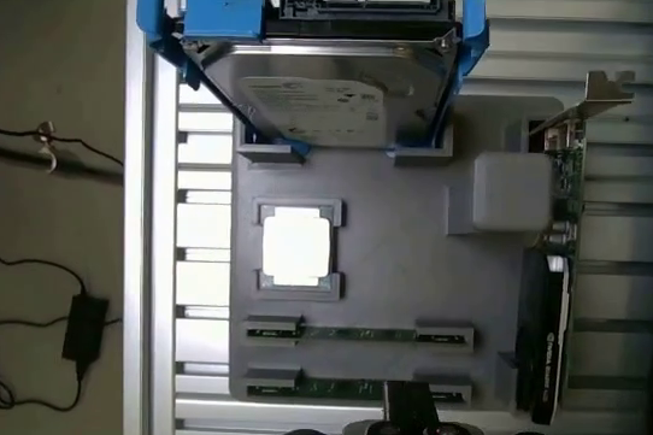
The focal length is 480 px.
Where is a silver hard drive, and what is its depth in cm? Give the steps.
Position in the image: (310, 86)
Edge pixels: (175, 66), (466, 75)
Size in pixels = sqrt((466 - 175)^2 + (75 - 66)^2) = 291 px
True size: about 11.2 cm
Depth = focal length * true size / size in pixels = 480 * 11.2 / 291 = 18.5 cm
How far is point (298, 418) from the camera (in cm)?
32.8
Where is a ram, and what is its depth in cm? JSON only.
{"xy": [359, 333], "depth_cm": 31.4}
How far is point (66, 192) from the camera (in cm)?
121.2
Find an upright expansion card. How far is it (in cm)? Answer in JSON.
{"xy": [545, 328], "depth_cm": 24.1}
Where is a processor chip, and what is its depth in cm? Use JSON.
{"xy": [298, 246], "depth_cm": 29.9}
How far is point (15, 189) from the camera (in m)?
1.221
